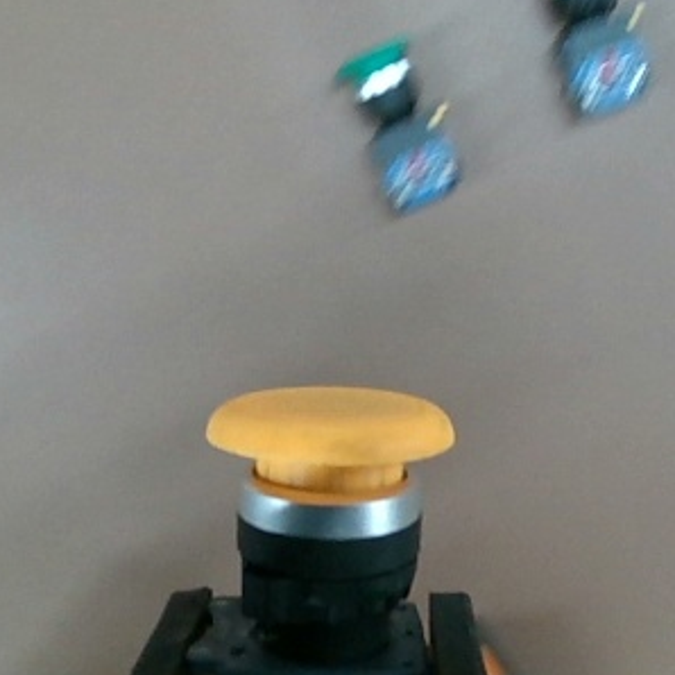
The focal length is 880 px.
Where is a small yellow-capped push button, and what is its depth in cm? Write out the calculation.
Pixel: (334, 440)
Edge pixels: (211, 442), (451, 442)
Size in the image = 451 - 211 = 240 px
Actual size: about 4.3 cm
Distance from the camera = focal length * actual size / size in the image = 880 * 4.3 / 240 = 15.8 cm
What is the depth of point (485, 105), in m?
0.45
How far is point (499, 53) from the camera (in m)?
0.44
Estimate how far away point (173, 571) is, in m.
0.53
